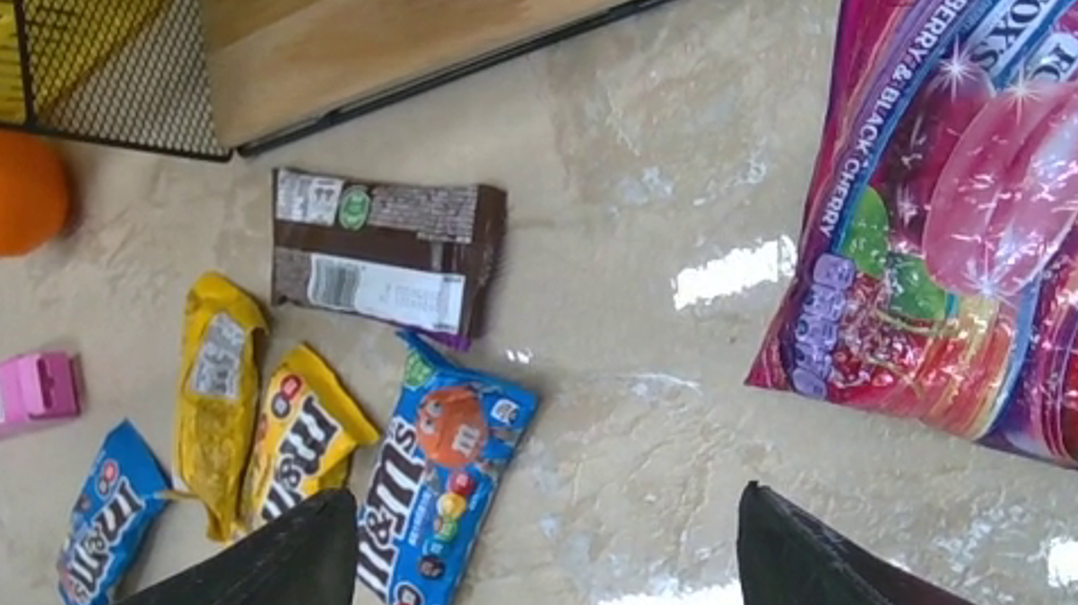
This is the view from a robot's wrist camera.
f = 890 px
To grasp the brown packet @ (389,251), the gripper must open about 54 millimetres.
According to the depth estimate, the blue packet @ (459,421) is 334 millimetres from the camera.
